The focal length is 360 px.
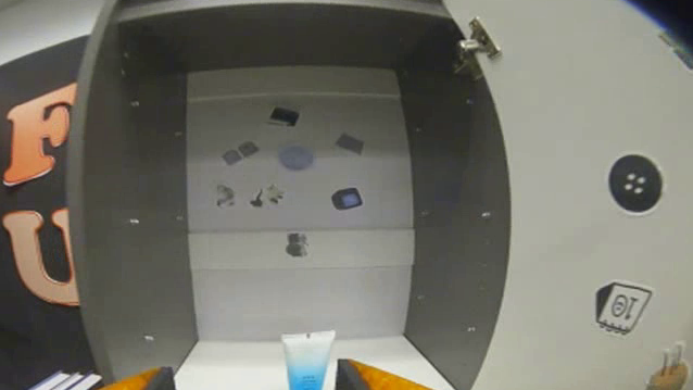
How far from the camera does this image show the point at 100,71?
256mm

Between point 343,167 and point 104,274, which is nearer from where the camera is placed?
point 104,274

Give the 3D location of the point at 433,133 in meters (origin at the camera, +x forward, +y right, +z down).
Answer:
(0.497, 0.128, -0.103)

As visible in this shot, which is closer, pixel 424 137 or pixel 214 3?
pixel 214 3

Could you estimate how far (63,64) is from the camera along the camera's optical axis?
618mm

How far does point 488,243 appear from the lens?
35.9cm

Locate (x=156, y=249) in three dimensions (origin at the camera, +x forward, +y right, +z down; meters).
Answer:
(0.388, -0.231, 0.073)

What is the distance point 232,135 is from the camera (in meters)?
0.554

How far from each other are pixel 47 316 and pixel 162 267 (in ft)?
1.806

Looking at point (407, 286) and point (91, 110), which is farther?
point (407, 286)

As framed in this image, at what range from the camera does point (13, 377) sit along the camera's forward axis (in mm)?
528

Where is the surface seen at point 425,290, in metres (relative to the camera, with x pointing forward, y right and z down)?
(0.530, 0.128, 0.163)

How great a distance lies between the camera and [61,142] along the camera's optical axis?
603mm

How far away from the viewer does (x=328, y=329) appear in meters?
0.570

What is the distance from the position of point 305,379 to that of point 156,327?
19.8 centimetres

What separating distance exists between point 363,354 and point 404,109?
1.553 ft

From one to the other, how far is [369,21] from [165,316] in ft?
1.673

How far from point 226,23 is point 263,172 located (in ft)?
0.914

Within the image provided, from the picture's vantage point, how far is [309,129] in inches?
22.79

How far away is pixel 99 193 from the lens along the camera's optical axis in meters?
0.259

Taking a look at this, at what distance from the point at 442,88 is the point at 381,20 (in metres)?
0.127
